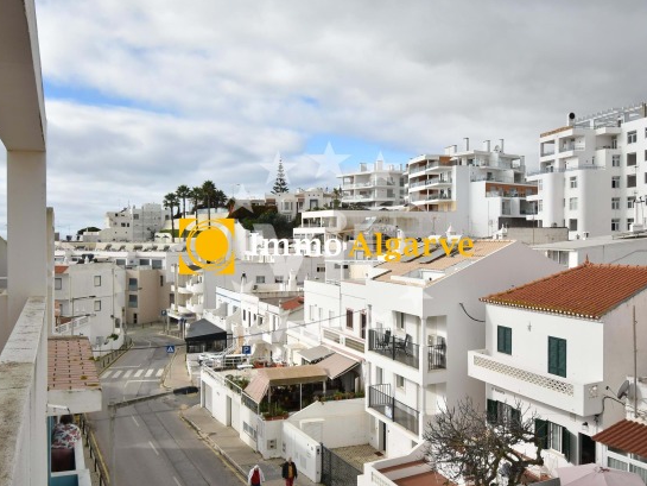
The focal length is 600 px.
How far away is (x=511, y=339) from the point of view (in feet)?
59.4

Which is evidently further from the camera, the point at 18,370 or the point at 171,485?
the point at 171,485

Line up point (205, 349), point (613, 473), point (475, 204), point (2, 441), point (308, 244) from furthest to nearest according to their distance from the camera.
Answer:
point (475, 204) > point (308, 244) > point (205, 349) > point (613, 473) > point (2, 441)

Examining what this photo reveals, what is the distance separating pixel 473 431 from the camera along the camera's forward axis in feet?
45.8

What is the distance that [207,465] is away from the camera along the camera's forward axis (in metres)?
24.4

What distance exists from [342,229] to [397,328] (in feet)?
140

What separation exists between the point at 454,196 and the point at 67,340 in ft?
216

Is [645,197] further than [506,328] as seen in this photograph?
Yes

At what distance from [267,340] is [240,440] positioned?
966 cm

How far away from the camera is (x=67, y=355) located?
743 centimetres

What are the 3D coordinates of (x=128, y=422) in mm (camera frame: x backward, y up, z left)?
(-30683, -9224, 10016)

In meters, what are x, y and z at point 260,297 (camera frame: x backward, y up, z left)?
(-40.75, -3.73, 4.30)

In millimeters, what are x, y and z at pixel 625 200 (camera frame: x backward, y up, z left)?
(-51081, 3667, -25882)

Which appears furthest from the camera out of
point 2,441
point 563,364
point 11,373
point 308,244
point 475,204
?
point 475,204

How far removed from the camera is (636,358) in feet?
50.3

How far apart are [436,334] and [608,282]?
5950 millimetres

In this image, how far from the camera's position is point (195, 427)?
2988 centimetres

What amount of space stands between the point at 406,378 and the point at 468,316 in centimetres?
309

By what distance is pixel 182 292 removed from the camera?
61982 mm

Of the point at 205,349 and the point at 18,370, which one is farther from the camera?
the point at 205,349

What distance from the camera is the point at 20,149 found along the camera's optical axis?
6064mm

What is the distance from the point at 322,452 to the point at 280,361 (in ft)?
44.2

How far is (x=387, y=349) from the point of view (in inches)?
884
